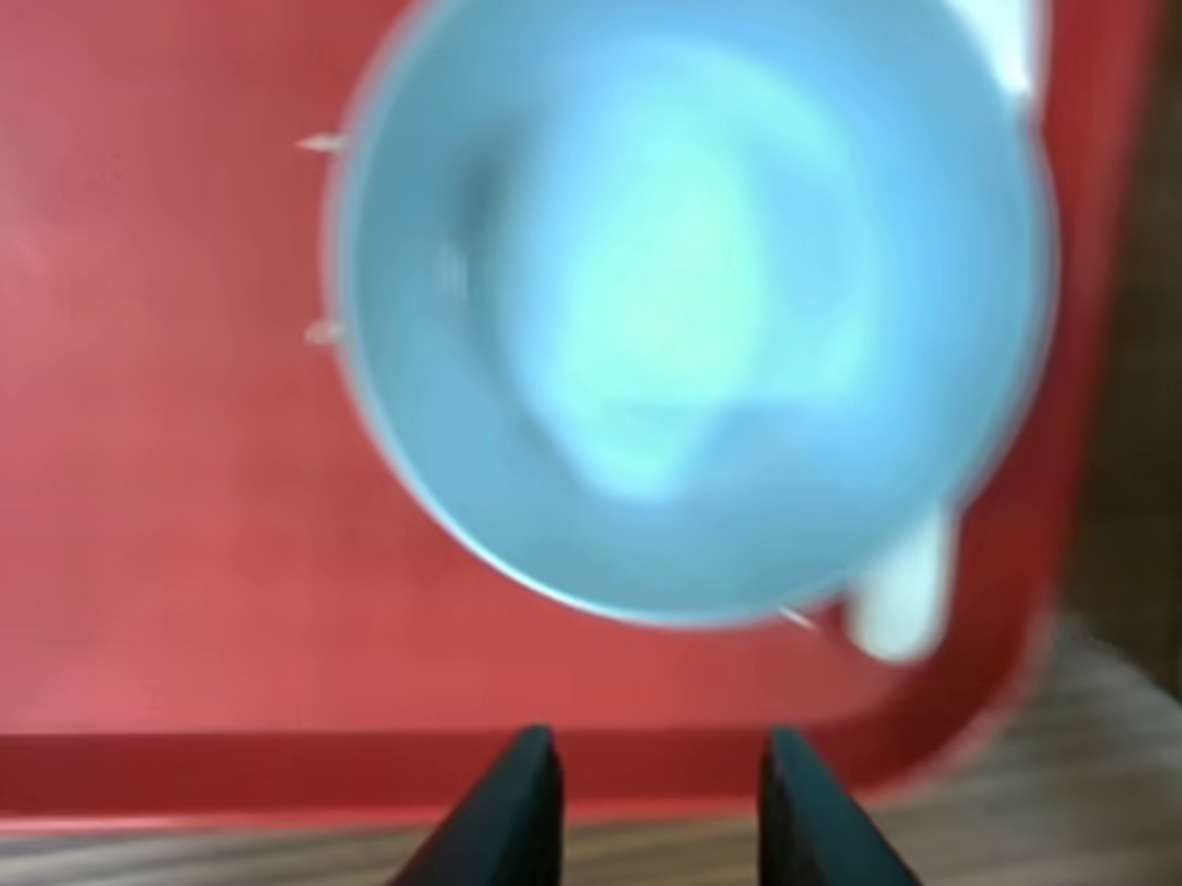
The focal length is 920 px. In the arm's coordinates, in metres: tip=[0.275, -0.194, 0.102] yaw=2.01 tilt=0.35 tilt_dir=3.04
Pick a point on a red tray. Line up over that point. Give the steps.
Red tray: at (131, 613)
Where the gripper would land: (592, 584)
Offset right in the picture ≈ -0.091 m
Offset up in the picture ≈ -0.017 m
Picture right, in the arm's axes = (cos(yaw), sin(yaw)) = (cos(2.01), sin(2.01)) = (-0.425, 0.905)
Picture up, in the arm's axes = (-sin(yaw), cos(yaw)) = (-0.905, -0.425)
Move = offset right × picture right + offset up × picture up = -0.091 × (-0.425, 0.905) + (-0.017) × (-0.905, -0.425) = (0.054, -0.075) m
Target = tip + move = (0.275, -0.194) + (0.054, -0.075) = (0.329, -0.269) m
Distance to move = √(0.054² + (-0.075)²) = 0.092 m
Lined up before moving (within 0.02 m)? 0.092 ≥ 0.02, so no
